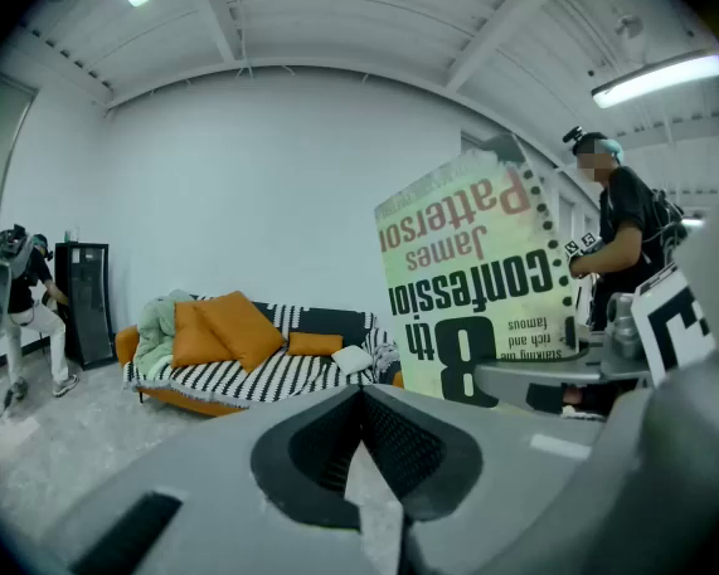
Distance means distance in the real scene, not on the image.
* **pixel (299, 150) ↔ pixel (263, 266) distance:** 0.927 meters
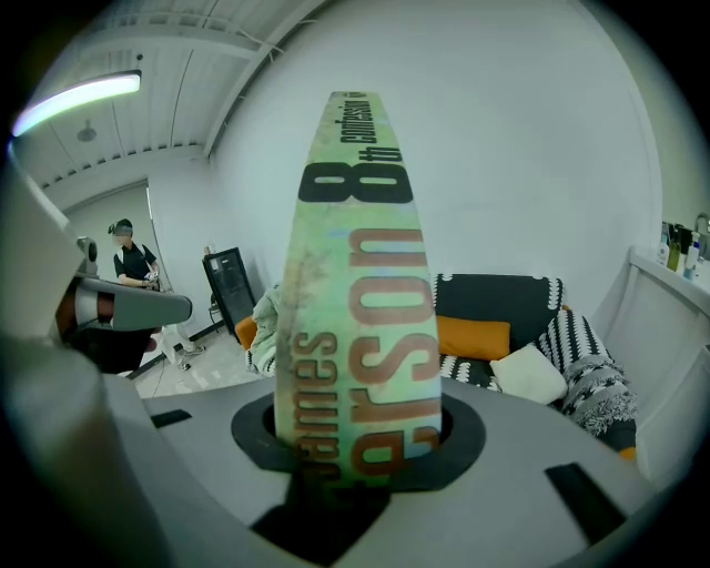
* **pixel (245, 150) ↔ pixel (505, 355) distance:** 2.537 meters
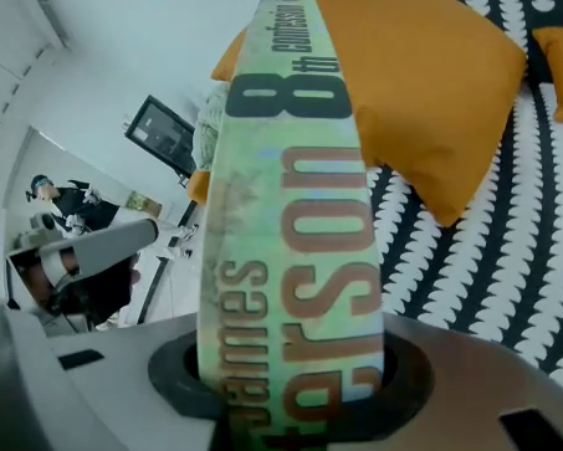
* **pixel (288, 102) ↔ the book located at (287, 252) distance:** 0.067 meters
